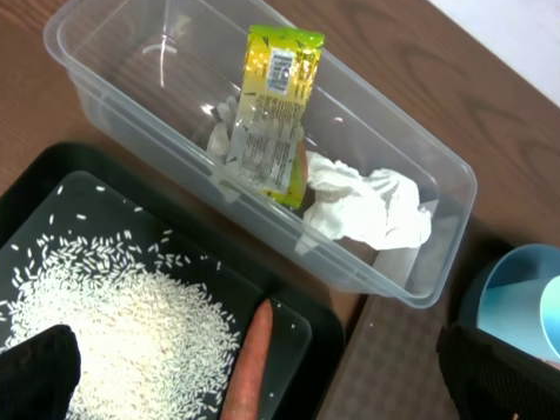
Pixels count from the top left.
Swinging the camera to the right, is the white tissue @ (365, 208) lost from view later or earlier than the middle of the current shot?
Later
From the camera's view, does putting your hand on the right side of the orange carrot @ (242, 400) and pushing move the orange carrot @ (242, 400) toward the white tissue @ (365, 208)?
No
